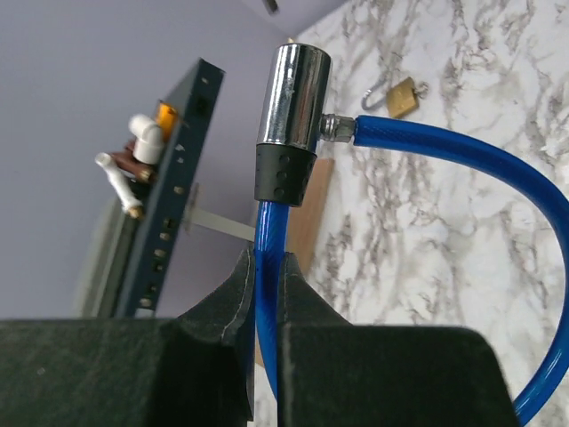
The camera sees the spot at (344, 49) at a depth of 0.811 m.
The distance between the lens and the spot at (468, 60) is 0.544 m.
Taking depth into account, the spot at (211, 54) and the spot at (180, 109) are 0.432 m apart.
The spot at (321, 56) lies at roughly 0.129 m from the camera.
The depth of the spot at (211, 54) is 0.875 m.
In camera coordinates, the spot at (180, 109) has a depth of 0.524 m.
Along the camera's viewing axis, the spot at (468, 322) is 0.435 m out.
